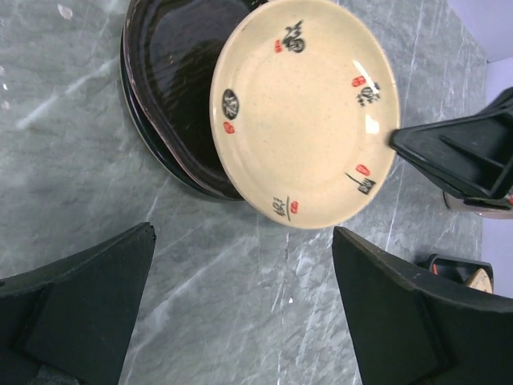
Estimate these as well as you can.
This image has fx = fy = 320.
> If the hand keeps moving straight where it points, how far until the fingertips are level with the cream plate located at (305, 100) (cm)? Just the number.
12
> Lateral offset, tool tip to the dark plate located at (175, 38) (cm)? Just the number. Positive means right.
-4
> Where is the cream plate located at (305, 100) left-right relative to the gripper fingers, and how far (cm)? Just the number. Use signs: + is right.
+4
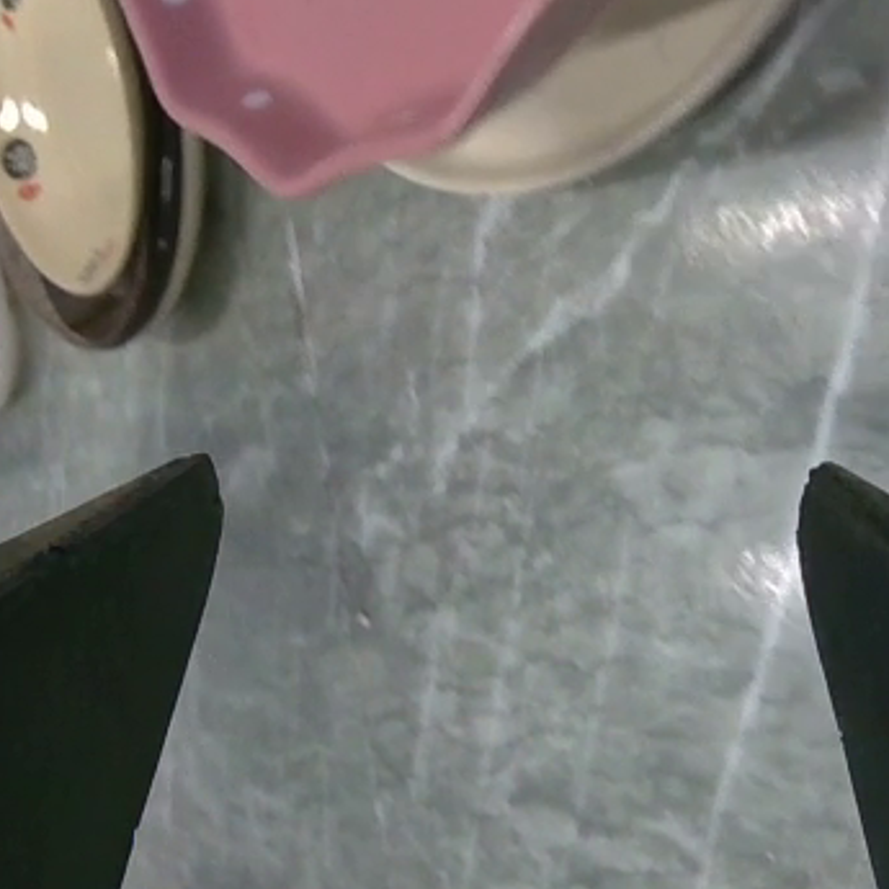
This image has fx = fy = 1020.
> If the hand keeps moving straight where it points, how far until the fingertips are level with the cream plate located at (34, 24) (cm)? Just the number.
26
> Lateral offset, tool tip to the cream plate located at (34, 24) (cm)? Just the number. Use signs: + is right.
-19
